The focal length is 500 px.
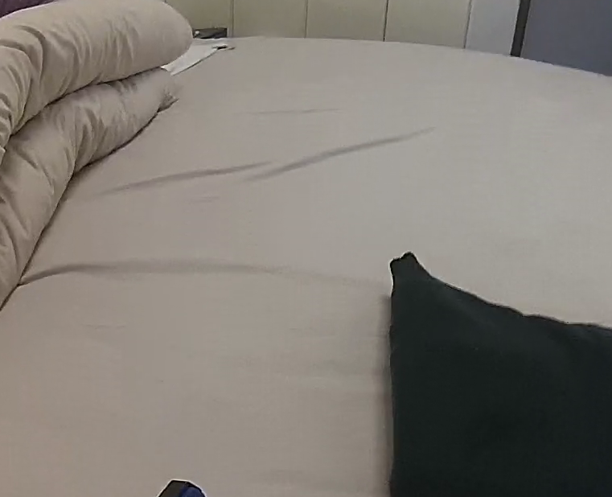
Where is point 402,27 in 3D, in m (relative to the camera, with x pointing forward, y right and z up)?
(2.507, 0.458, 1.226)

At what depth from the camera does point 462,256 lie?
0.68 metres

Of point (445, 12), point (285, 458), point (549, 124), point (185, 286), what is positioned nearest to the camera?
point (285, 458)

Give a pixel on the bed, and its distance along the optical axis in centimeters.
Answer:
(281,341), 57.0 centimeters

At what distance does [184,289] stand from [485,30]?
108.21 inches

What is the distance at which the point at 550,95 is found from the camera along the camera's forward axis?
1.34 m

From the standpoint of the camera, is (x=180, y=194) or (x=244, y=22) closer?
(x=180, y=194)

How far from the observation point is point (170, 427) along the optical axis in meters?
0.48

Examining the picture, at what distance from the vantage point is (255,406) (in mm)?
499

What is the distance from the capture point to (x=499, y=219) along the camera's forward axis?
753 millimetres

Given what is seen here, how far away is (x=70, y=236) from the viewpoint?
0.81 m

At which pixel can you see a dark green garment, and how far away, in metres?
(539, 462), 0.389 metres

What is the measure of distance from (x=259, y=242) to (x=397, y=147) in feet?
1.35

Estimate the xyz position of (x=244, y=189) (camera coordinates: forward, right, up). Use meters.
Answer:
(0.874, -0.111, 0.105)

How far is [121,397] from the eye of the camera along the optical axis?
1.713 feet

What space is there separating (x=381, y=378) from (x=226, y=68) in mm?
1376

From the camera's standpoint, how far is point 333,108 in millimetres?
1188

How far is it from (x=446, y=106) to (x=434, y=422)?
963 millimetres

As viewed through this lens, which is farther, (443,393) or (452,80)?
(452,80)
